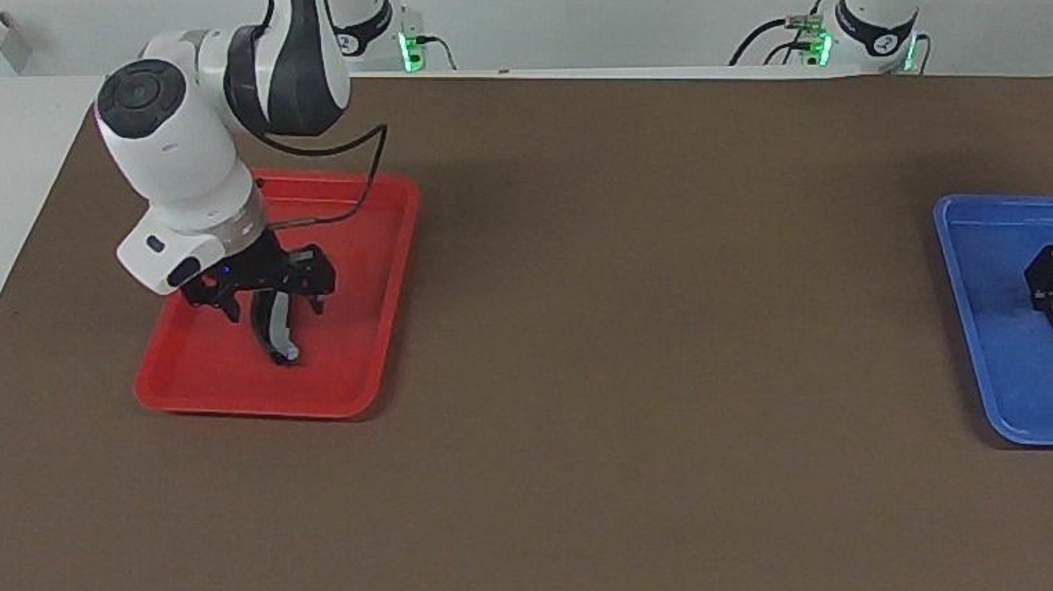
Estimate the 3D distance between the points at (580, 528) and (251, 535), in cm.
33.1
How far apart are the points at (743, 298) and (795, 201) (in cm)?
17.1
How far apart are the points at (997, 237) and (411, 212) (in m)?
0.747
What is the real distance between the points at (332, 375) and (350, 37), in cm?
55.8
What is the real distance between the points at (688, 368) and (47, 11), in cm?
172.0
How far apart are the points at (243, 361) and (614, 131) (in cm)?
55.9
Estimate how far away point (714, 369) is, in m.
0.972
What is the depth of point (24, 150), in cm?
114.1
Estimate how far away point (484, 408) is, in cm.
94.0
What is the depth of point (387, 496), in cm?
87.9
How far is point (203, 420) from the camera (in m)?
0.919
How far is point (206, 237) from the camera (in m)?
0.749
